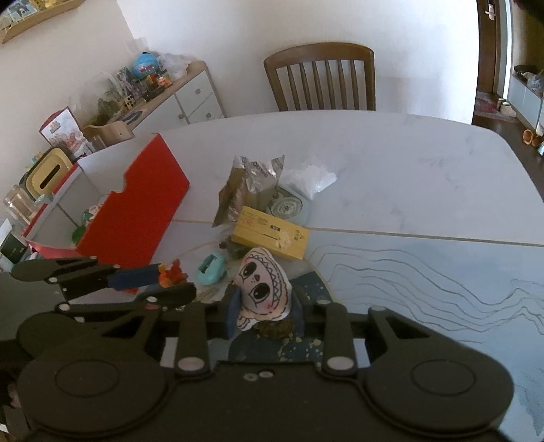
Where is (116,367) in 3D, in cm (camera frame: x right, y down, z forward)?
(-3.7, 3.4, 4.8)

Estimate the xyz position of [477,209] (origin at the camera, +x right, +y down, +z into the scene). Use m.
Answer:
(0.263, -0.029, 0.234)

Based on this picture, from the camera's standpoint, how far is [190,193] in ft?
1.289

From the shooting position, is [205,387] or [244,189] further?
[244,189]

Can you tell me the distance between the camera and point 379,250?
24.6 cm

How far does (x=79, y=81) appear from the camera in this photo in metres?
0.706

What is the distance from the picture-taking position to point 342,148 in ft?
1.194

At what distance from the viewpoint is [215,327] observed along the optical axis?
0.300 ft

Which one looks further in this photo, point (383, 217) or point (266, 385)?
point (383, 217)

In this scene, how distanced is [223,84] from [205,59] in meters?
0.161

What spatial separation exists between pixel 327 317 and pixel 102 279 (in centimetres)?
18.7

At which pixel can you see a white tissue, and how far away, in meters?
[309, 180], 0.315 meters

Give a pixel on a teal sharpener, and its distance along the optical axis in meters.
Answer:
(213,269), 0.265 meters

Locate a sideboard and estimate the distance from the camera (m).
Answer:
[163,99], 0.816 m

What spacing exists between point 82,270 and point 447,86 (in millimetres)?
1318

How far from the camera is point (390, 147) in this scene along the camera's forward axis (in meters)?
0.339

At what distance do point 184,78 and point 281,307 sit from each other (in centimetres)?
117.0

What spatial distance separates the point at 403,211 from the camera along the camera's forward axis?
0.266 metres

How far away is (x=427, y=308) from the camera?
0.635 feet

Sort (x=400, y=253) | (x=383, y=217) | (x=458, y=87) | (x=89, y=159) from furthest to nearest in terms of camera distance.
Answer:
(x=458, y=87) > (x=89, y=159) > (x=383, y=217) > (x=400, y=253)

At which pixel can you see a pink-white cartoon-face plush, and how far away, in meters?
[264, 289], 0.137 meters

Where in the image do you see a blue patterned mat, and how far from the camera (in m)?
(425, 272), 0.215 m
